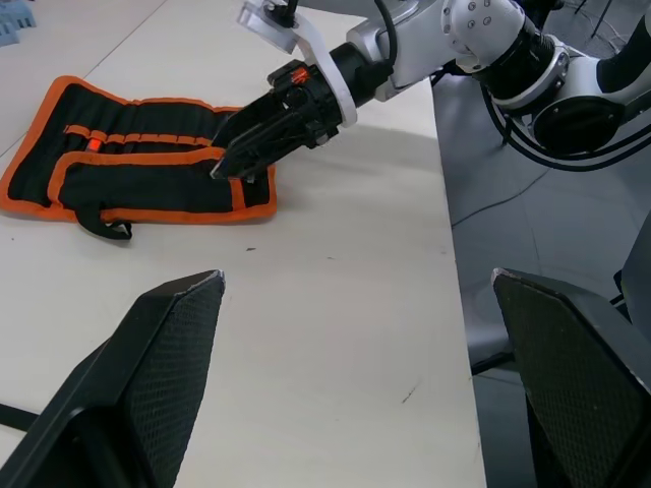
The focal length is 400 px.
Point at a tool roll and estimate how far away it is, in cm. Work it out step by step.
Location: (105, 162)
Endpoints: (21, 144), (275, 192)
Apparent size = sqrt((275 - 21)^2 + (192 - 144)^2) = 258 px
Real size ≈ 21.5 cm
Depth = focal length * real size / apparent size = 400 * 21.5 / 258 = 33.3 cm
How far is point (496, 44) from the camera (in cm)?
30.1
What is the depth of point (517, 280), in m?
0.09
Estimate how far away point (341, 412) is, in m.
0.23
